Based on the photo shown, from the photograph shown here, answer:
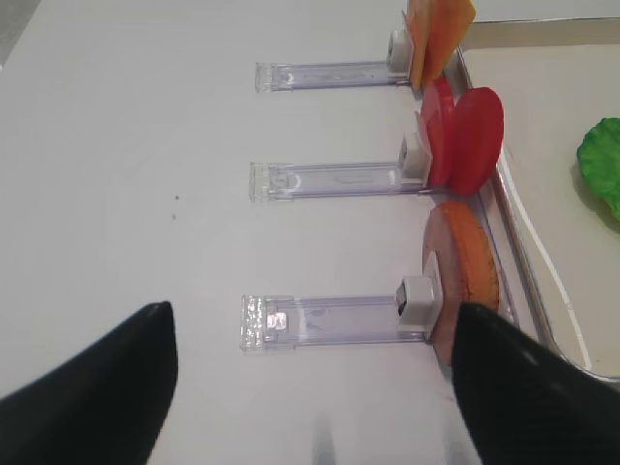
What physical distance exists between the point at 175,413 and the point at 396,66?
35.9 cm

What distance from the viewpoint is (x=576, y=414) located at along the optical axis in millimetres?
71

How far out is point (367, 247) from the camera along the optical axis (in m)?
0.365

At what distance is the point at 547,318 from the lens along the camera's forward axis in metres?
0.305

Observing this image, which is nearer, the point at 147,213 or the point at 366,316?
the point at 366,316

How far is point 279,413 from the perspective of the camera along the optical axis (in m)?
0.296

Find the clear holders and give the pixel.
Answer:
[334, 321]

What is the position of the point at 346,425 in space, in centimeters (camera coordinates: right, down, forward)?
(2.1, 13.1, 29.0)

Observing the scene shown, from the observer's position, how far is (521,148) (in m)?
0.415

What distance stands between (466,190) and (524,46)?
9.28 inches

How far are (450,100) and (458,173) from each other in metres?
0.053

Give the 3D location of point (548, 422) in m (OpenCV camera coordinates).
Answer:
(0.039, 0.035, 0.079)

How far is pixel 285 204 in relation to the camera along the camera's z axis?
0.392 metres

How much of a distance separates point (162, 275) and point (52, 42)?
0.357 m

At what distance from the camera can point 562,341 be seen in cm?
31.5

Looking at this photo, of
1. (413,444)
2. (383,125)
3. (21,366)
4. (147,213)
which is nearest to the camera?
(413,444)

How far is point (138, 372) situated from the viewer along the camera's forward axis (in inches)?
3.92

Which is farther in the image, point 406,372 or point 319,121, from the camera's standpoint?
point 319,121
